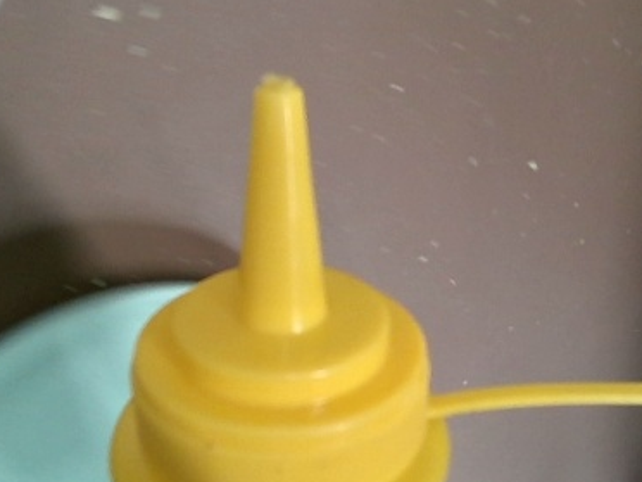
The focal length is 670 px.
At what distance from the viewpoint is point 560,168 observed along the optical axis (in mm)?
383

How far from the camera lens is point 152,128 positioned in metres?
0.236

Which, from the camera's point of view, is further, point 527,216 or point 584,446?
point 584,446

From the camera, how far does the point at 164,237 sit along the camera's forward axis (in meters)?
0.259

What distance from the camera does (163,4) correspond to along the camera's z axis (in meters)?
0.220

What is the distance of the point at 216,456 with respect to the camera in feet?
0.240

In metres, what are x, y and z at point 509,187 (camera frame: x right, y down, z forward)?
(0.104, -0.029, 0.367)

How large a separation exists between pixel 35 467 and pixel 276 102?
0.255 meters

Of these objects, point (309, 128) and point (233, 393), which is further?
point (309, 128)

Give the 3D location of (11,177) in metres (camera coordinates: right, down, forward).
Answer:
(-0.099, -0.020, 0.217)

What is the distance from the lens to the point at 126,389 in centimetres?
27.7

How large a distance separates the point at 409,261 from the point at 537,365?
0.658ft

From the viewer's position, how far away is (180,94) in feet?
0.776

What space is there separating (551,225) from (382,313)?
0.350m

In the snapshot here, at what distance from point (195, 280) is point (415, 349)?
202mm

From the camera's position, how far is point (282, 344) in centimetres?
7.8

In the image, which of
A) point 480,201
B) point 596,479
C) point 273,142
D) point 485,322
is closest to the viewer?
point 273,142

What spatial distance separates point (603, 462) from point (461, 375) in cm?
36.2

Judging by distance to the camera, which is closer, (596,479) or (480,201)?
(480,201)

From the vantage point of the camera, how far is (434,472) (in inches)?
3.50

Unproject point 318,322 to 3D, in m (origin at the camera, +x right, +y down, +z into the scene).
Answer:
(0.000, 0.010, 0.081)

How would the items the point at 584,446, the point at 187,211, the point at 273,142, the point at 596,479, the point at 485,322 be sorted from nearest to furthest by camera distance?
the point at 273,142
the point at 187,211
the point at 485,322
the point at 584,446
the point at 596,479

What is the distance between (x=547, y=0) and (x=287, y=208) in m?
0.283
